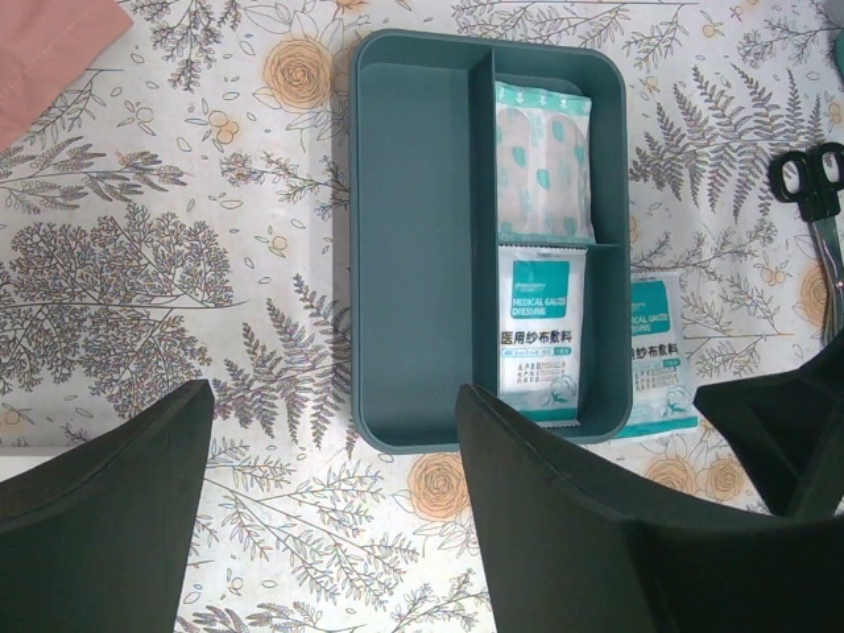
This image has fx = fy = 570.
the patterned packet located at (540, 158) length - 8.9 cm.
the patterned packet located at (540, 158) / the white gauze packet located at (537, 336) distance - 10.2 cm.
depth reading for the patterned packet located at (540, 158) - 32.2 cm.
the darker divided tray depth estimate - 31.5 cm.
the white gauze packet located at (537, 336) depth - 31.6 cm.
